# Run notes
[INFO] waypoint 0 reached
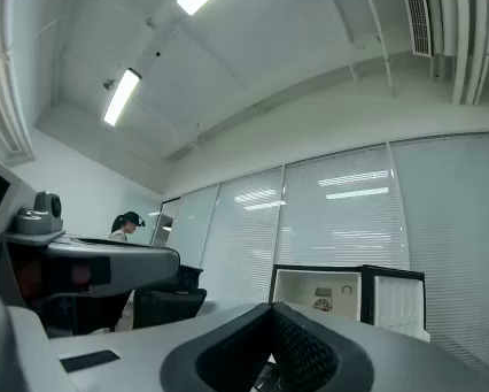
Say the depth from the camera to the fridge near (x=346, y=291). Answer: Depth: 0.67 metres.
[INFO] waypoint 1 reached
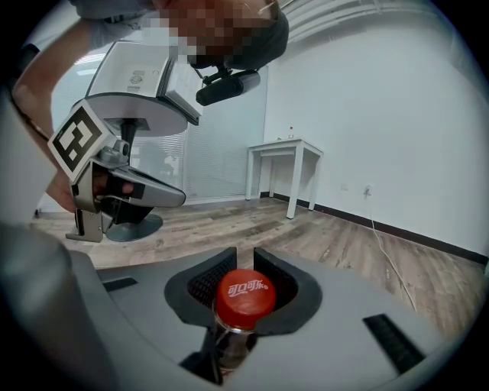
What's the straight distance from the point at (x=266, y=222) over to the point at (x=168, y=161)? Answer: Roughly 1.11 metres in a straight line.
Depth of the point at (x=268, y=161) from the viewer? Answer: It's about 1.76 metres away.
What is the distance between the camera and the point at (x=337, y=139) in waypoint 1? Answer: I'd say 1.02 metres.
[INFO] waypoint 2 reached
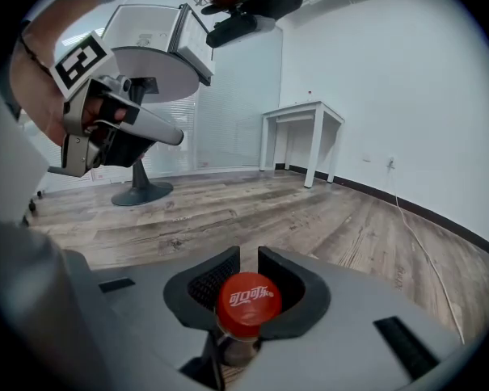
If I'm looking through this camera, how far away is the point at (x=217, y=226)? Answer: It's about 0.47 metres away.
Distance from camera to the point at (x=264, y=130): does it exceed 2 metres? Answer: no
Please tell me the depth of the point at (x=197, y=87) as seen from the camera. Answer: Its depth is about 0.61 metres.
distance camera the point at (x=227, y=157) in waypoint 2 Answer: Close to 1.34 metres.
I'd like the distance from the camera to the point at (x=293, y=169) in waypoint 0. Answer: The point at (x=293, y=169) in waypoint 0 sits about 1.81 metres away.
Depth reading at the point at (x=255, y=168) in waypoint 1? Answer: Looks like 1.65 metres.
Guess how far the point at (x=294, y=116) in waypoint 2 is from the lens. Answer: Estimated at 0.99 metres.
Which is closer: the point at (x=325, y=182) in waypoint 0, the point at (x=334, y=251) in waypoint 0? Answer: The point at (x=334, y=251) in waypoint 0.
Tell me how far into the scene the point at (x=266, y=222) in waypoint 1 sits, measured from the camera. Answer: Somewhere near 0.94 metres.
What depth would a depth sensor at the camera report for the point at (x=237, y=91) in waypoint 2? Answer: The depth is 1.08 metres.
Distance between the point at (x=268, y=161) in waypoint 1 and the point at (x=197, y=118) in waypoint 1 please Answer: I'd say 1.25 metres.
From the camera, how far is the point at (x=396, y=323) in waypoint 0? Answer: That's 0.39 metres.
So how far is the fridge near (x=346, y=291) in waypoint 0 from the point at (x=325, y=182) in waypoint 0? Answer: Around 1.05 metres, point to point.
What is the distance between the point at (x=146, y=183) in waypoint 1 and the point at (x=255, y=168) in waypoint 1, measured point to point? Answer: Best guess: 1.60 metres.
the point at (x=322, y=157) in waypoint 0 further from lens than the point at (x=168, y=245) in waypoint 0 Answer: no
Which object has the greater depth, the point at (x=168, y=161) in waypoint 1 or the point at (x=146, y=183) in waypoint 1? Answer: The farther one is the point at (x=168, y=161) in waypoint 1.
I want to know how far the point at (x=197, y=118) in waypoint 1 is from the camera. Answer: 0.74 metres from the camera.
